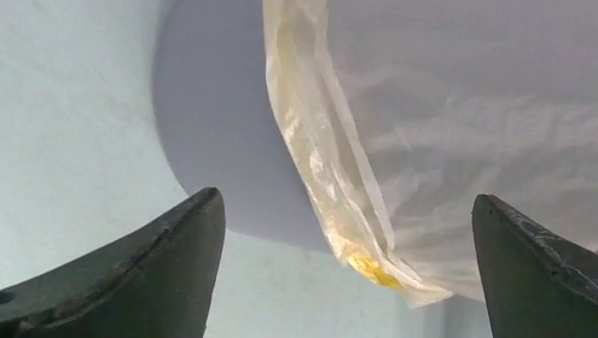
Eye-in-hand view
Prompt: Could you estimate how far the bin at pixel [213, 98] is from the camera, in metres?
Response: 0.329 m

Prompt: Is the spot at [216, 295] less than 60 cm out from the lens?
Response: Yep

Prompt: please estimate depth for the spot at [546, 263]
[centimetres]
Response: 9.1 cm

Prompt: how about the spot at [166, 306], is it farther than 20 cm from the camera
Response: Nope

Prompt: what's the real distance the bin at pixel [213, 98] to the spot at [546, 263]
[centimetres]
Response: 26.4 cm

